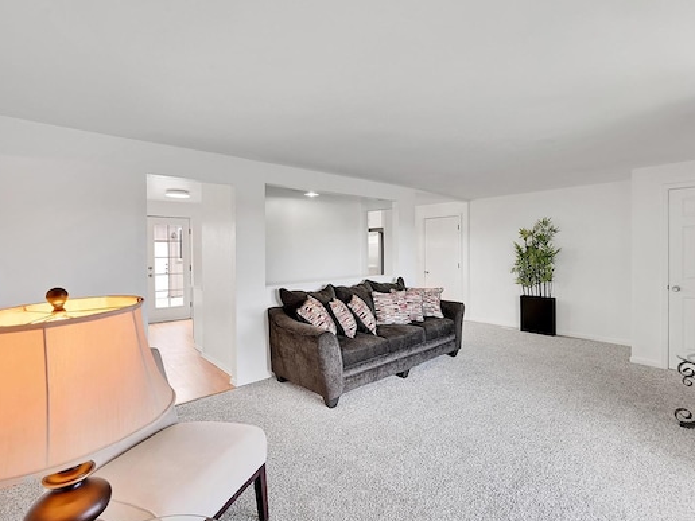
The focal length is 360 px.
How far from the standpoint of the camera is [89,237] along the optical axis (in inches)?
112

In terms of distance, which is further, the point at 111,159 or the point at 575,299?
the point at 575,299

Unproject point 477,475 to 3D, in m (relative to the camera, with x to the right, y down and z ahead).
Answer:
(0.78, 1.28, 2.14)

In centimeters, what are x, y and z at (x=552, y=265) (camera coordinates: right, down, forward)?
(320, 8, 549)

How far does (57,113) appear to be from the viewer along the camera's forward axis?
2461 mm

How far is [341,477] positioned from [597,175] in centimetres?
461

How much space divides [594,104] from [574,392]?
2.51 m

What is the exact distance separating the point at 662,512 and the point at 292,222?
4.39 m

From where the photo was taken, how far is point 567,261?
212 inches

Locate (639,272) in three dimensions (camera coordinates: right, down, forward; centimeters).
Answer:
(343, 14, 412)

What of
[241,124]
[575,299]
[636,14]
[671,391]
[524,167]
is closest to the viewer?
[636,14]

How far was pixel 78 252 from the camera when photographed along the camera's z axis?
2.80 m

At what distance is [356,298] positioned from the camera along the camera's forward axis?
406cm

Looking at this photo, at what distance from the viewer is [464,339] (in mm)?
5238

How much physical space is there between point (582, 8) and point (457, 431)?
2.61 metres

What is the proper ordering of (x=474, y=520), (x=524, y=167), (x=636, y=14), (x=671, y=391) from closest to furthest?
1. (x=636, y=14)
2. (x=474, y=520)
3. (x=671, y=391)
4. (x=524, y=167)

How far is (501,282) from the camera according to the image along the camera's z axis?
611 cm

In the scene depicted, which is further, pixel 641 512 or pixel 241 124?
pixel 241 124

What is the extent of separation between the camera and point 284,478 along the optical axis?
7.12 ft

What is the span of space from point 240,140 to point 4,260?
185 centimetres

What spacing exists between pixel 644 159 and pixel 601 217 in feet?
4.97

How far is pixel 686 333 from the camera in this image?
151 inches

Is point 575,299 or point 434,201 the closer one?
point 575,299
